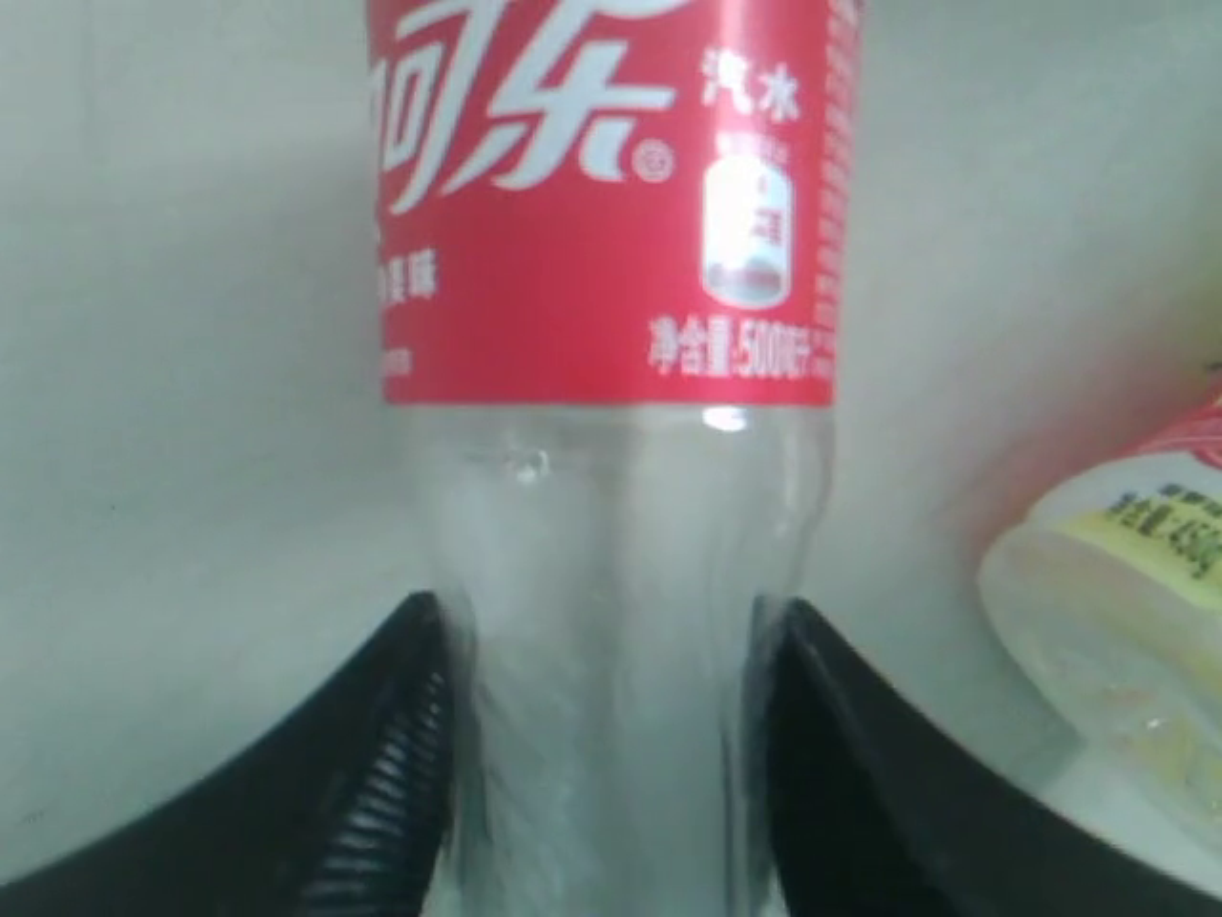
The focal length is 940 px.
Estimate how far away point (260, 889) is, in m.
0.075
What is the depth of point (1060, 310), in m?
0.162
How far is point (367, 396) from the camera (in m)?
0.150
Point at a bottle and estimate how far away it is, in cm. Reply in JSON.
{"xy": [613, 186], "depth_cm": 8.4}
